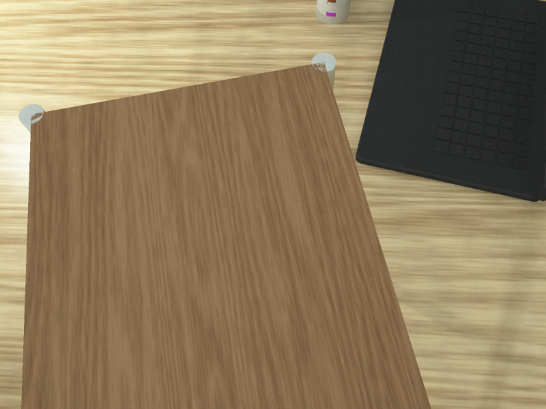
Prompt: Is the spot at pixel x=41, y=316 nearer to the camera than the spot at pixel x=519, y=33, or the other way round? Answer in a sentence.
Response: In the depth comparison of the spot at pixel x=519, y=33 and the spot at pixel x=41, y=316, the closer one is the spot at pixel x=41, y=316.

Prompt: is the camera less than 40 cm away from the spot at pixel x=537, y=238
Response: No

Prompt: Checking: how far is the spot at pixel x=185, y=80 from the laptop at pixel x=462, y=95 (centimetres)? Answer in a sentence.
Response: The vector from the spot at pixel x=185, y=80 to the laptop at pixel x=462, y=95 has a length of 37.9 cm.

